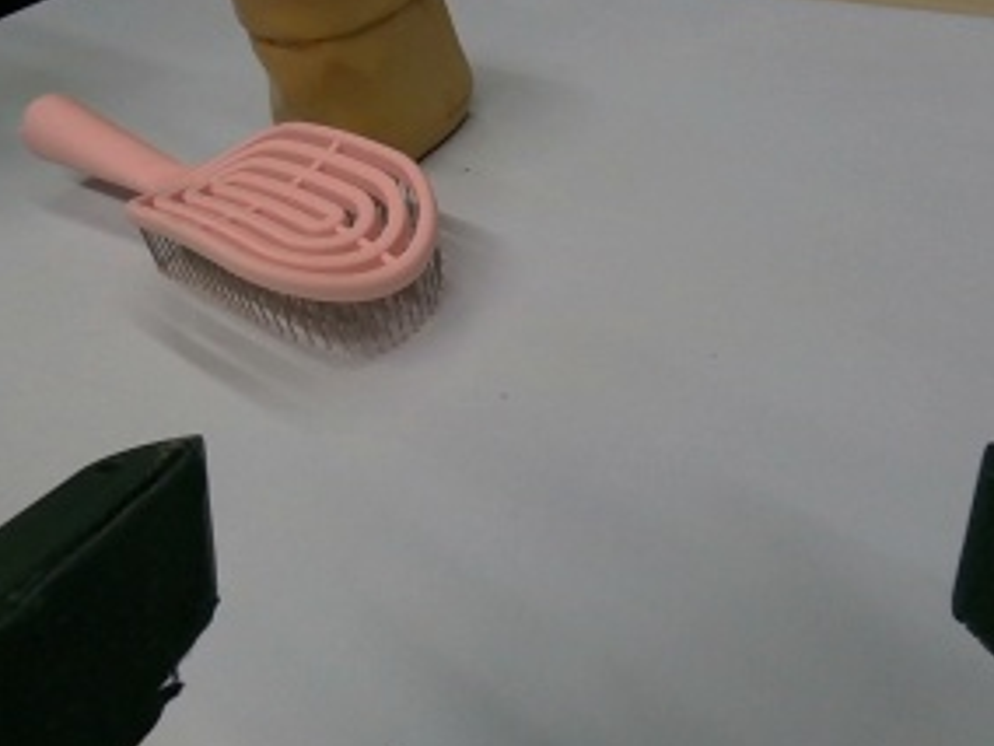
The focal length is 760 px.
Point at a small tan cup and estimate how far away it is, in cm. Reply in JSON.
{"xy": [355, 43], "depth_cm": 26.9}
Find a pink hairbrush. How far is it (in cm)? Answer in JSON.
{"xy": [288, 225], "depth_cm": 24.0}
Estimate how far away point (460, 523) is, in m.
0.19
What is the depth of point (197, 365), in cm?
24.8
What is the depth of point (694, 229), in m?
0.26
